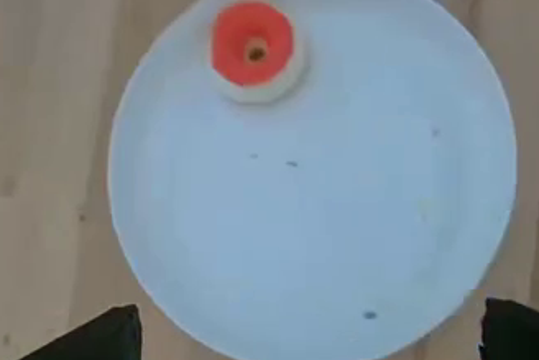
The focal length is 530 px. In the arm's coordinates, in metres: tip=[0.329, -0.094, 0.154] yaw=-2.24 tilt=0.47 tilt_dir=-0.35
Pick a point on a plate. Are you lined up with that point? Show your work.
Plate: at (311, 168)
Where the gripper would land: (331, 290)
Gap right in the image ≈ -0.010 m
Gap up in the image ≈ 0.064 m
Image right, in the arm's axes = (cos(yaw), sin(yaw)) = (cos(-2.24), sin(-2.24)) = (-0.620, -0.784)
Image up, in the arm's axes = (-sin(yaw), cos(yaw)) = (0.784, -0.620)
Move = gap right × image right + gap up × image up = -0.010 × (-0.620, -0.784) + 0.064 × (0.784, -0.620) = (0.056, -0.032) m
Target = tip + move = (0.329, -0.094) + (0.056, -0.032) = (0.385, -0.126) m
Length of the move = √(0.056² + (-0.032)²) = 0.064 m
Lined up (within 0.02 m)? 0.064 ≥ 0.02, so no
